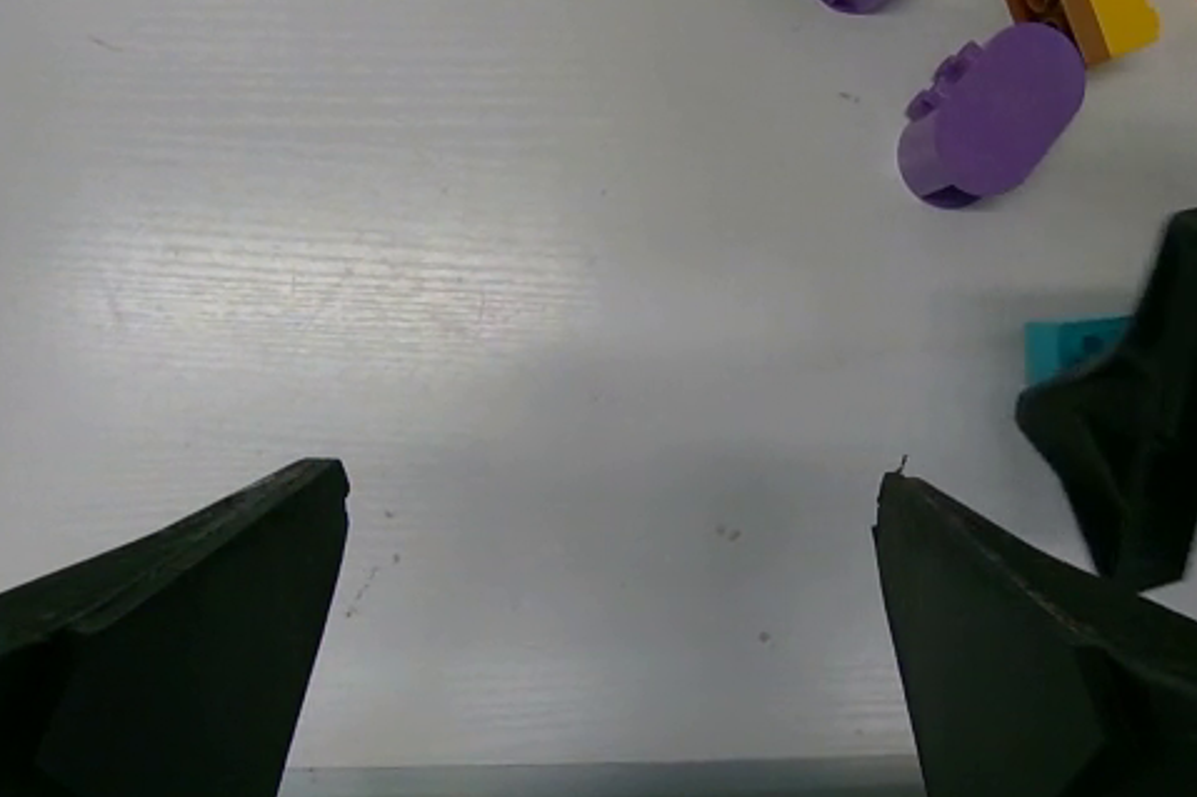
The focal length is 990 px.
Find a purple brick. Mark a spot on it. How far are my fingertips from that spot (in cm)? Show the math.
Where the fingertips would meet: pixel (604, 491), depth ~ 14.9 cm
Purple brick: pixel (1003, 98), depth ~ 32.2 cm
Forward = object depth - fingertip depth = 32.2 - 14.9 = 17.3 cm
Right of the fingertips ~ 12.4 cm
Down from the fingertips ~ -11.0 cm
Total distance = sqrt(forward**2 + right**2 + down**2) = sqrt(17.3**2 + 12.4**2 + (-11.0)**2) = 24.0 cm
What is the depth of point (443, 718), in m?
0.34
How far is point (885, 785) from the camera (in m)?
0.36
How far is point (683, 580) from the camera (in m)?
0.35
